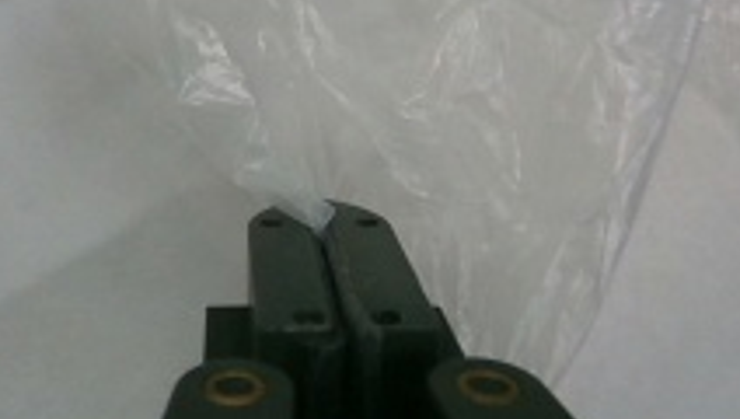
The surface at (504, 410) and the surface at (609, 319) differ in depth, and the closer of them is the surface at (504, 410).
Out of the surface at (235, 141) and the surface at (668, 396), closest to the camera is the surface at (235, 141).
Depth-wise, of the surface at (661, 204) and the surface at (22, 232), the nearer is the surface at (22, 232).
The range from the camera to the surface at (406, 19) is 11.7 centimeters.
